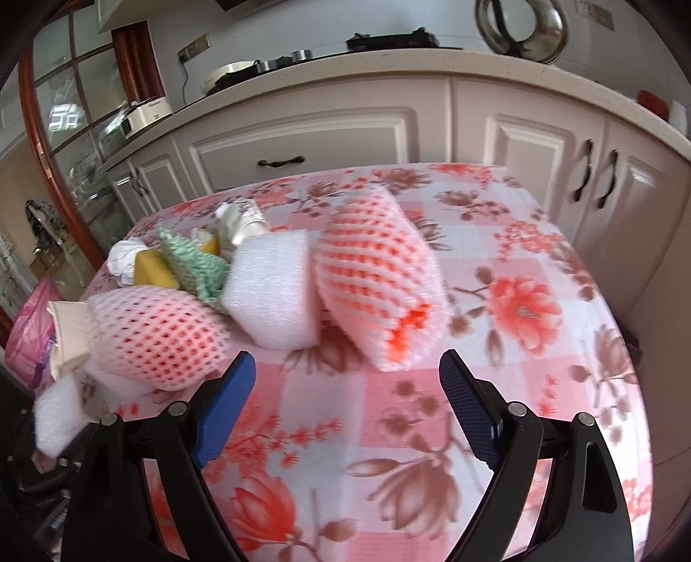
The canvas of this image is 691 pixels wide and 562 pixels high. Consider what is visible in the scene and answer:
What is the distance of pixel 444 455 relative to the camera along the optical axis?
0.126m

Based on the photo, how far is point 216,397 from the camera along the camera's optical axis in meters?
0.079

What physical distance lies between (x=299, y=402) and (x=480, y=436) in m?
0.124

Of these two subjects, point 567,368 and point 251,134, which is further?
point 251,134

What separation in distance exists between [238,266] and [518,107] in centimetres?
45.2

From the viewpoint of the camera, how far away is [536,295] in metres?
0.190

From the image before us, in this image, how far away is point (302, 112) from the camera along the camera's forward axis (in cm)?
43.2

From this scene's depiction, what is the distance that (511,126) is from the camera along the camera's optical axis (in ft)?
1.045

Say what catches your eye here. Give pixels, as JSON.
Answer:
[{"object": "pink foam net", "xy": [380, 276]}]

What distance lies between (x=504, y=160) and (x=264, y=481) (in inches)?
20.67

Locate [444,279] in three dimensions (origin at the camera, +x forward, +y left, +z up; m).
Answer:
(0.219, -0.083, 0.006)

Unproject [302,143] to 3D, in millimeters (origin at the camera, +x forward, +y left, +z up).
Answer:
(486, 94, 292)

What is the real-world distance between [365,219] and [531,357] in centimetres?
15.3

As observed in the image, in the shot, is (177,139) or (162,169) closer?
(177,139)

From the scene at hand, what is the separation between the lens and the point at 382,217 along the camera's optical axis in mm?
154

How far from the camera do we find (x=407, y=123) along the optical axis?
390 millimetres

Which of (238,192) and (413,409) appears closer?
(413,409)

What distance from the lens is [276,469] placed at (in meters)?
0.133
